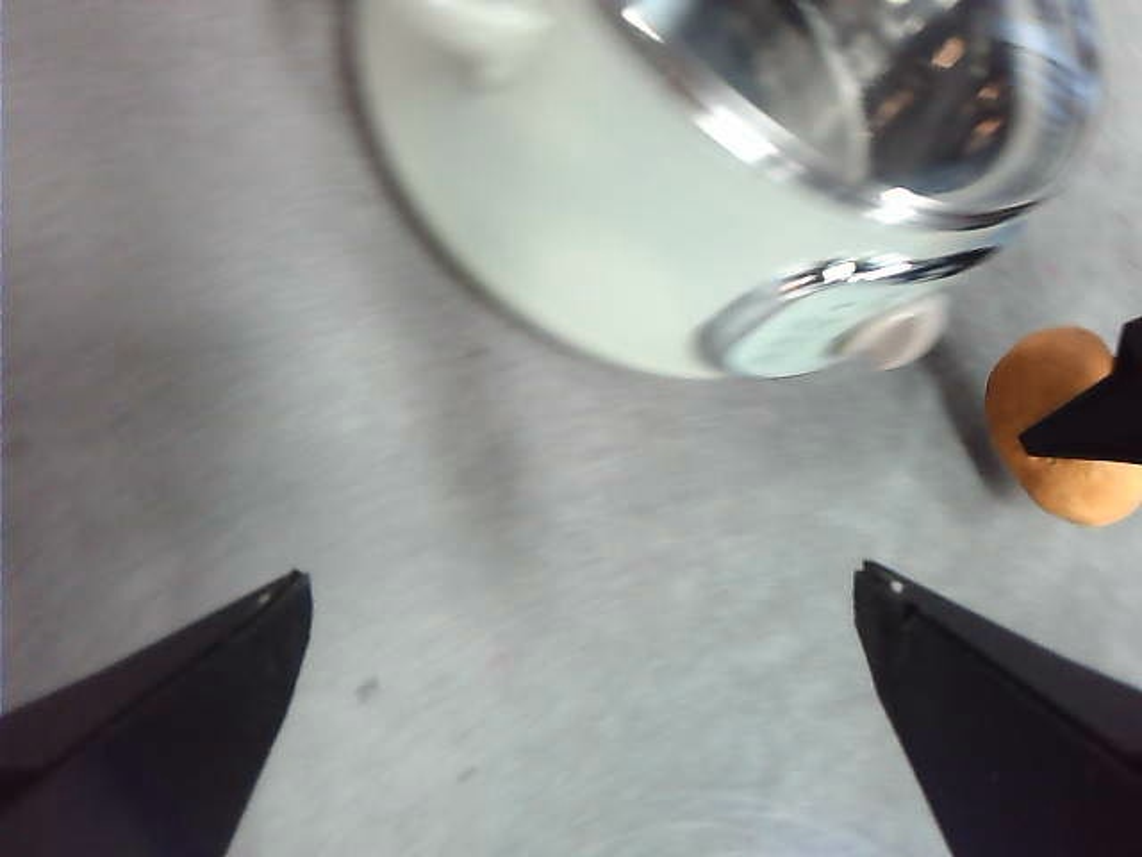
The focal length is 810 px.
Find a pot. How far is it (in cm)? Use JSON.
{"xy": [589, 216], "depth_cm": 23.5}
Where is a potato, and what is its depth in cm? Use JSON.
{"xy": [1035, 379], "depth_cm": 35.5}
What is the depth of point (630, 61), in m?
0.196
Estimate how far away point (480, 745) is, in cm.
26.4
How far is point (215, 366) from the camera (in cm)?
26.5
